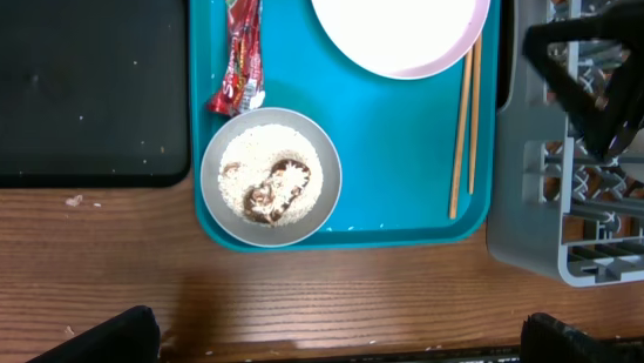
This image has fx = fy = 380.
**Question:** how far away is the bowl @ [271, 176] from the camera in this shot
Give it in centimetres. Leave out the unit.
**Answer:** 35.1

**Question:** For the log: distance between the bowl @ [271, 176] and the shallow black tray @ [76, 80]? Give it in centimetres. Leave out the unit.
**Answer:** 18.6

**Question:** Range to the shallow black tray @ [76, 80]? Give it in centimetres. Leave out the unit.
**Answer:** 34.1

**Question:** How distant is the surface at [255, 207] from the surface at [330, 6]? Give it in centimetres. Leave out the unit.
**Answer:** 20.2

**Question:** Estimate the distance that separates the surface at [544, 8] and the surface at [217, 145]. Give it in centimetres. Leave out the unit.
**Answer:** 32.1

